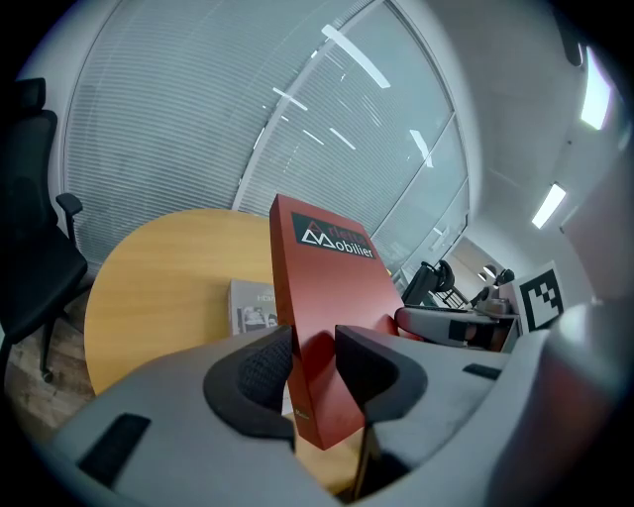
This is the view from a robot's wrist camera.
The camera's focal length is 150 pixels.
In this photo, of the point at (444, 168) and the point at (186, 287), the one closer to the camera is the point at (186, 287).
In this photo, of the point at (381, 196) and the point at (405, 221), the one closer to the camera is the point at (381, 196).
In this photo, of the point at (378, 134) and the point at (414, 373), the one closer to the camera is the point at (414, 373).
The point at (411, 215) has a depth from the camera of 138 centimetres.
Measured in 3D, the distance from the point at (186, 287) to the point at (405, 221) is 171 centimetres.
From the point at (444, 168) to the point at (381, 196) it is 95 centimetres.
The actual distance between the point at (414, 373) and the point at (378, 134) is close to 112 centimetres.
